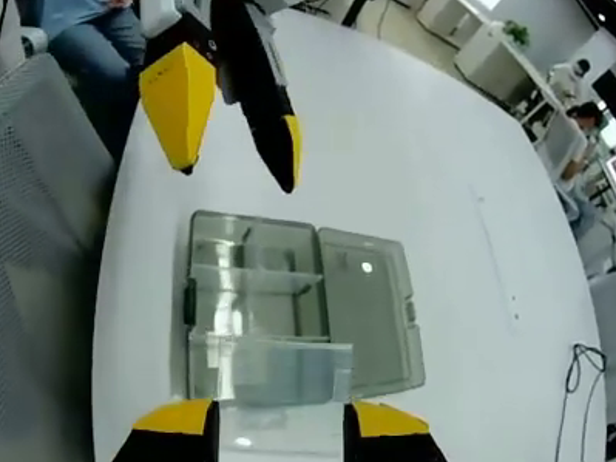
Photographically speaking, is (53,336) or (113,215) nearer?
(53,336)

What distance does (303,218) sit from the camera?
0.363m

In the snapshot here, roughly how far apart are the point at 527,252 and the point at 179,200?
0.650 meters

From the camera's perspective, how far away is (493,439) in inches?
13.14

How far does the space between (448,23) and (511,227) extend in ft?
14.630

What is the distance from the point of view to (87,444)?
180mm

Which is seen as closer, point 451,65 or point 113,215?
point 113,215

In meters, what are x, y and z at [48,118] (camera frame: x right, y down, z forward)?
(-0.202, -0.096, 0.188)

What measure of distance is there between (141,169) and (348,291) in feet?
0.812

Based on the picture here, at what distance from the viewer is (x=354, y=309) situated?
30.8 centimetres

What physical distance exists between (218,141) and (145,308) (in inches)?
8.28

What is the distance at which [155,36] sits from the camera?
0.105m

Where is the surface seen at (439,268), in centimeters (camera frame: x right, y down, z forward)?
(18.2, 4.8, 42.4)

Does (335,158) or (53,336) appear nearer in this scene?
(53,336)

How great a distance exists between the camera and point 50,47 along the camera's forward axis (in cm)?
62.5

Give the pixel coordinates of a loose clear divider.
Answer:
(269, 371)

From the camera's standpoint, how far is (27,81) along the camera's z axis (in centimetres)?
15.3

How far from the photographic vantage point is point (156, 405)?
0.706ft
